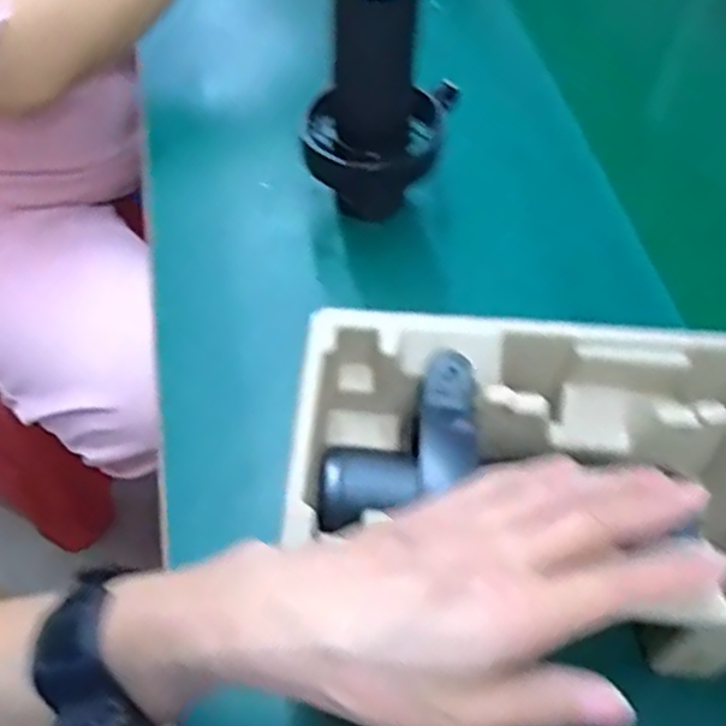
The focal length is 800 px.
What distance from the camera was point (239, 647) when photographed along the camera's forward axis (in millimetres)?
263

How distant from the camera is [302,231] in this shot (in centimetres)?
59.7

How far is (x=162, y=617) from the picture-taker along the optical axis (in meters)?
0.283

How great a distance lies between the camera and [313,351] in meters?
0.391

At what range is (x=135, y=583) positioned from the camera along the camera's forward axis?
0.303 m

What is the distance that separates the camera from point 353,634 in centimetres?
26.0

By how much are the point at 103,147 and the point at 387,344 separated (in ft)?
1.618

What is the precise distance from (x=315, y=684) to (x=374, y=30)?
15.53 inches

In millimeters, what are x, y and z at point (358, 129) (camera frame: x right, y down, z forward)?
(-4, -156, 549)

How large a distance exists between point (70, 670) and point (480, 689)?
14.9 cm

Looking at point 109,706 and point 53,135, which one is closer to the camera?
point 109,706

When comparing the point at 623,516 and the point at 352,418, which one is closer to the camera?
the point at 623,516

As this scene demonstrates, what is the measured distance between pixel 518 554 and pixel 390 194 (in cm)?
35.3

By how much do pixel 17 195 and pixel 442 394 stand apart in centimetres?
54.7

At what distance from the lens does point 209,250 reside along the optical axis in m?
0.575

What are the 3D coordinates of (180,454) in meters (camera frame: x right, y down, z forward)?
(-0.117, 0.059, 0.504)

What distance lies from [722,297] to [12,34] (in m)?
0.757

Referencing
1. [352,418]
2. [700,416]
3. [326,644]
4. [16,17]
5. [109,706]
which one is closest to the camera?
[326,644]

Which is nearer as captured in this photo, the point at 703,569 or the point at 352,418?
the point at 703,569

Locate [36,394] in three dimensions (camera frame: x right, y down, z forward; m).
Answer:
(-0.316, 0.031, 0.751)

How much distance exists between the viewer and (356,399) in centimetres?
41.4

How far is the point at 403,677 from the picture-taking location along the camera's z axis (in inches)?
10.30

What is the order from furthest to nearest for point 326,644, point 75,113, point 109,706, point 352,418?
point 75,113 → point 352,418 → point 109,706 → point 326,644
